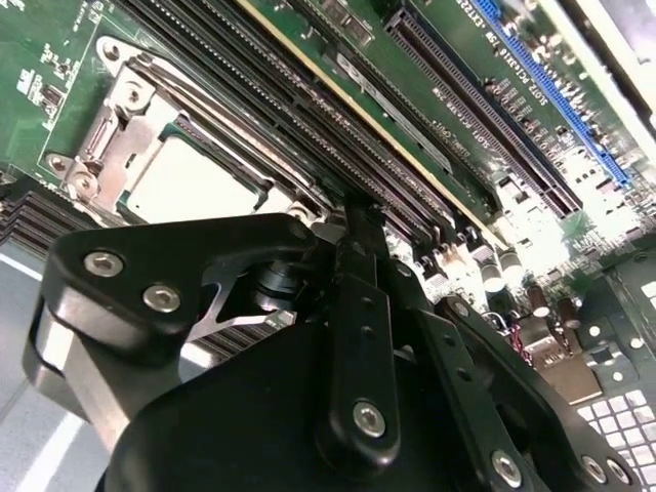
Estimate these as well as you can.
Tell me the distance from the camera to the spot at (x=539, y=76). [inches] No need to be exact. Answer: The spot at (x=539, y=76) sits about 5 inches away.
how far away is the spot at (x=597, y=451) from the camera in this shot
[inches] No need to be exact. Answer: Estimated at 3 inches.
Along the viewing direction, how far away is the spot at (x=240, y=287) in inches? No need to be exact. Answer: 4 inches from the camera.
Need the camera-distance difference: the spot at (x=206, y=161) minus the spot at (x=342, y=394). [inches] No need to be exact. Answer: Around 3 inches deeper.
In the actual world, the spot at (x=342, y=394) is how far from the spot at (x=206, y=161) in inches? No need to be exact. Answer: Straight line: 4 inches.
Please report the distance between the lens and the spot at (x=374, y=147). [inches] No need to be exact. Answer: The spot at (x=374, y=147) sits about 5 inches away.
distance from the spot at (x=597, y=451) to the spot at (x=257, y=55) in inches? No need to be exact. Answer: Looks like 5 inches.
